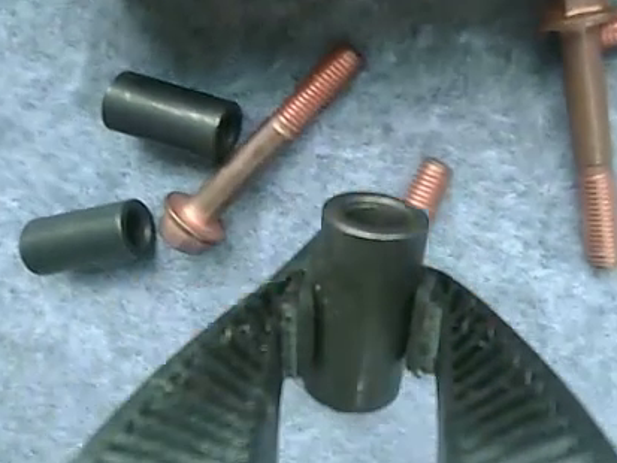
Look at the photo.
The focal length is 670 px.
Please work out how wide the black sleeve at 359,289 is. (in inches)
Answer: approx. 0.8 inches
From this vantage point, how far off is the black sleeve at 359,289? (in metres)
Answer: approx. 0.111 metres
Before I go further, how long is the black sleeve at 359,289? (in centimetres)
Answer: approx. 3.8 centimetres
